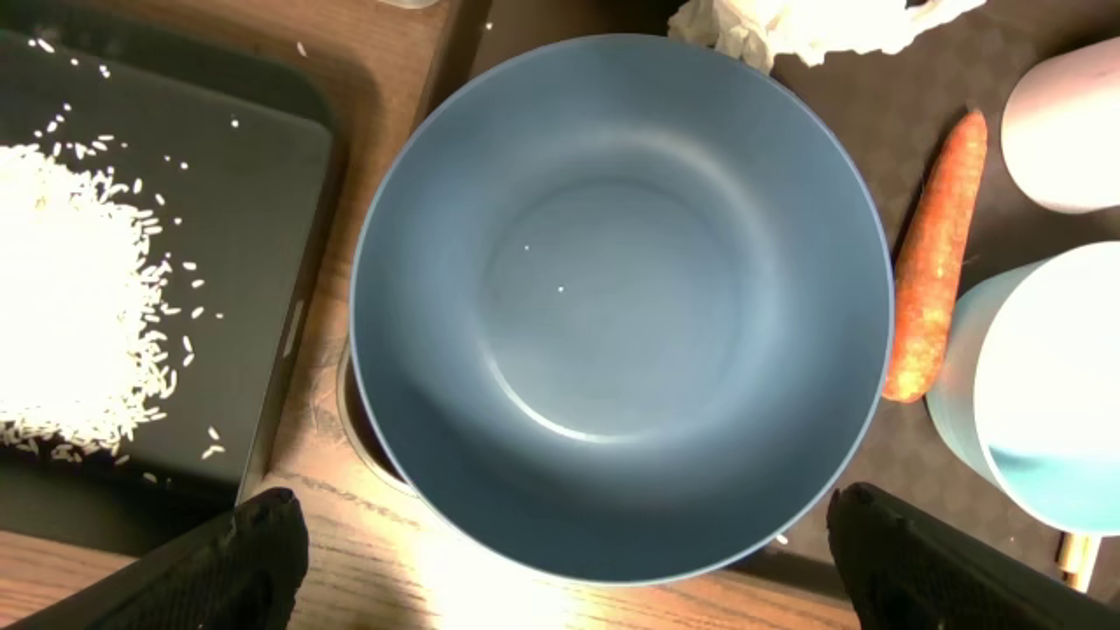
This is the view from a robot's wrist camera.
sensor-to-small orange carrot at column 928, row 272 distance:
24 cm
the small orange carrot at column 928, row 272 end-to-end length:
13 cm
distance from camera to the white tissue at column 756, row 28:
24 cm
